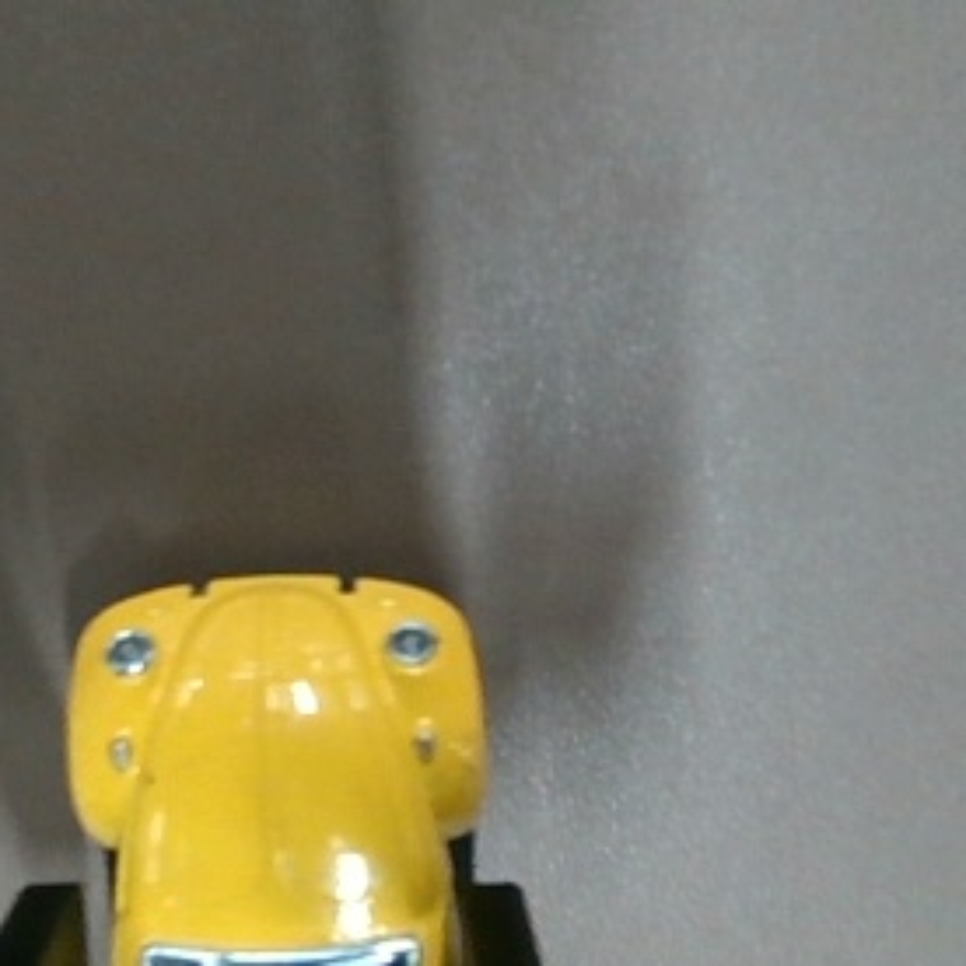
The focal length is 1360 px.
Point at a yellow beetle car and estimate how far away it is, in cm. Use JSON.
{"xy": [274, 729], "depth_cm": 13.7}
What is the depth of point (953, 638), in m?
0.165
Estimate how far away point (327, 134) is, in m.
0.148
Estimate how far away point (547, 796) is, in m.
0.170
